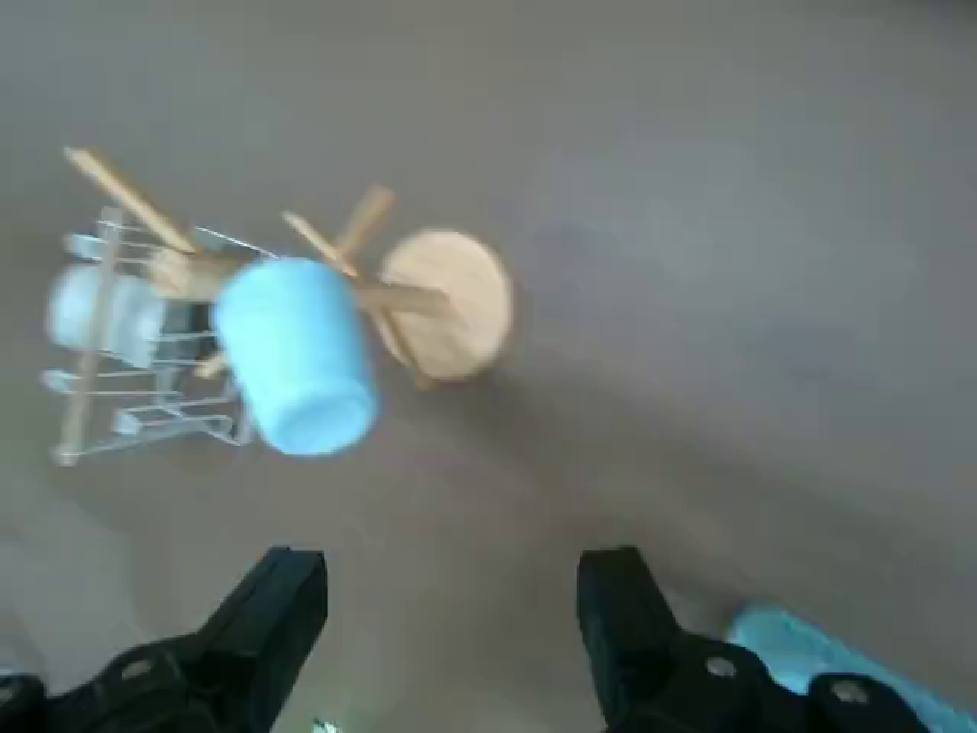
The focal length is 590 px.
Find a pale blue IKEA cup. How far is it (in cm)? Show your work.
Location: (286, 321)
Opposite edges: (261, 259), (342, 447)
Apparent size = √((342 − 261)² + (447 − 259)²) = 205 px
True size ≈ 10.6 cm
Depth = focal length × true size ÷ apparent size = 590 × 10.6 ÷ 205 = 30.5 cm
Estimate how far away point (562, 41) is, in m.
0.56
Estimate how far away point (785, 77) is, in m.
0.50
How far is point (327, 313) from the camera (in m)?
0.30
